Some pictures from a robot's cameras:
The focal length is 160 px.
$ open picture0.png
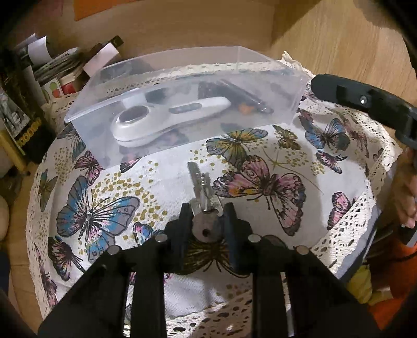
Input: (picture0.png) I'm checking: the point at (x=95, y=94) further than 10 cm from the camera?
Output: Yes
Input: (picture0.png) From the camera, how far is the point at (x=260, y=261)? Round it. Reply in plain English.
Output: I'd say 6 cm.
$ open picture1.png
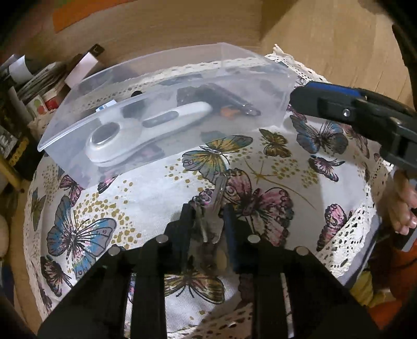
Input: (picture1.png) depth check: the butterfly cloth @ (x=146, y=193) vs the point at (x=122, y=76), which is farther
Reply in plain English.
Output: The farther one is the point at (x=122, y=76).
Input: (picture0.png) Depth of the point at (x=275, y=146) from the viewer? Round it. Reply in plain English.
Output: I'd estimate 17 cm.
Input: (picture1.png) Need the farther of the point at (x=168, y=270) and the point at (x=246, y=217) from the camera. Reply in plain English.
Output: I think the point at (x=246, y=217).
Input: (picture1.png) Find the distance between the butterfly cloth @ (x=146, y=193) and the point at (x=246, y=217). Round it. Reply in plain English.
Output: Roughly 9 cm in a straight line.
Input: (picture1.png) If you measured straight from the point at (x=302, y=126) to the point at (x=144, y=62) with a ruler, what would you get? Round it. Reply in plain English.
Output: 25 cm or so.
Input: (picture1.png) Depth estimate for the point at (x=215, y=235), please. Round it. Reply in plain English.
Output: The point at (x=215, y=235) sits about 11 cm away.
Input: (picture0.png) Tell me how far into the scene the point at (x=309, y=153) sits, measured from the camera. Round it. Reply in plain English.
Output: 17 cm.
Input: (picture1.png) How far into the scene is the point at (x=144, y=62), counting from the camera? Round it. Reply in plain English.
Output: Estimated at 19 cm.
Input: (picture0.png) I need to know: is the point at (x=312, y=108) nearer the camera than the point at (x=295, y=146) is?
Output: No
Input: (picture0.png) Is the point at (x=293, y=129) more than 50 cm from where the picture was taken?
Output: No
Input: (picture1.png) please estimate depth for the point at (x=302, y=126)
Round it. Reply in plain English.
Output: Close to 19 cm.
